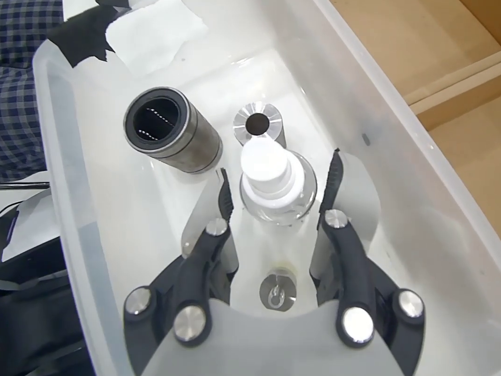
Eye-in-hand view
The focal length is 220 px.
<question>Compared to 4in, is the white paper scrap at (151, 36) wider? True or false?</question>
<answer>False.</answer>
<question>Where along the depth axis is the white paper scrap at (151, 36), counting from the camera (inches)?</question>
<answer>Estimated at 6.9in.</answer>
